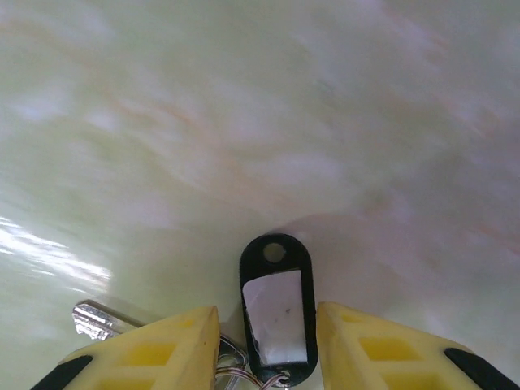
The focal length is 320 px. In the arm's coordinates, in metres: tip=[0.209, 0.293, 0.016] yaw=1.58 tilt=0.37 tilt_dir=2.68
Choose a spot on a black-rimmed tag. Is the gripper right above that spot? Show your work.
Black-rimmed tag: pixel (273, 255)
Where the gripper would land: (268, 319)
Offset right in the picture ≈ 0.003 m
Offset up in the picture ≈ 0.019 m
Picture right, in the arm's axes = (cos(yaw), sin(yaw)) = (cos(1.58), sin(1.58)) = (-0.009, 1.000)
Picture up, in the arm's axes = (-sin(yaw), cos(yaw)) = (-1.000, -0.009)
Move = offset right × picture right + offset up × picture up = 0.003 × (-0.009, 1.000) + 0.019 × (-1.000, -0.009) = (-0.019, 0.003) m
Goal = tip + move = (0.209, 0.293) + (-0.019, 0.003) = (0.190, 0.296) m
Length of the move = √((-0.019)² + 0.003²) = 0.019 m
Lined up (within 0.02 m)? 0.019 < 0.02, so yes
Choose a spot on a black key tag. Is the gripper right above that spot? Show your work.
Black key tag: pixel (279, 305)
Where the gripper would land: (268, 319)
Offset right in the picture ≈ 0.003 m
Offset up in the picture ≈ 0.005 m
Picture right, in the arm's axes = (cos(yaw), sin(yaw)) = (cos(1.58), sin(1.58)) = (-0.009, 1.000)
Picture up, in the arm's axes = (-sin(yaw), cos(yaw)) = (-1.000, -0.009)
Move = offset right × picture right + offset up × picture up = 0.003 × (-0.009, 1.000) + 0.005 × (-1.000, -0.009) = (-0.005, 0.003) m
Goal = tip + move = (0.209, 0.293) + (-0.005, 0.003) = (0.204, 0.296) m
Length of the move = √((-0.005)² + 0.003²) = 0.006 m
Lined up (within 0.02 m)? 0.006 < 0.02, so yes
